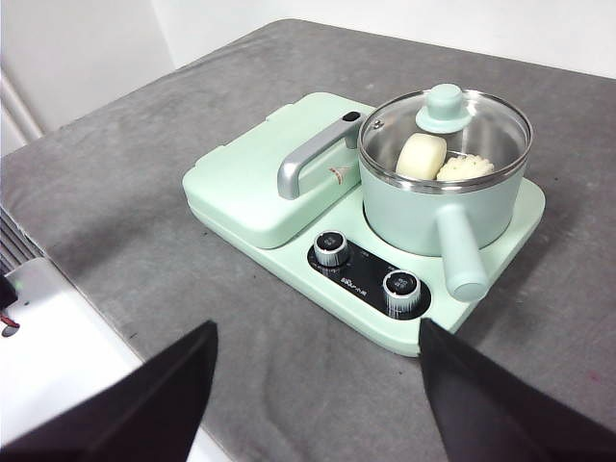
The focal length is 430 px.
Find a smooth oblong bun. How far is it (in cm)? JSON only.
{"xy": [421, 155], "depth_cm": 42.9}
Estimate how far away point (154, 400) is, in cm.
8.5
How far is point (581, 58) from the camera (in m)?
0.717
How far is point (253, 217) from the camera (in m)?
0.450
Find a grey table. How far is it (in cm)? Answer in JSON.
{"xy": [193, 125], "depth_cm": 78.1}
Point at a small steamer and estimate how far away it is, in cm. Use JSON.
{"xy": [437, 198], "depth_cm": 36.8}
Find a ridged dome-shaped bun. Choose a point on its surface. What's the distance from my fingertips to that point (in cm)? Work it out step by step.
Where the fingertips would meet: pixel (319, 333), depth ≈ 12.3 cm
Ridged dome-shaped bun: pixel (466, 167), depth ≈ 40.8 cm
Ahead = object depth − fingertip depth = 40.8 − 12.3 = 28.5 cm
Right of the fingertips ≈ 14.0 cm
Down from the fingertips ≈ -8.8 cm
Straight-line distance = √(ahead² + right² + down²) = √(28.5² + 14.0² + (-8.8)²) = 32.9 cm
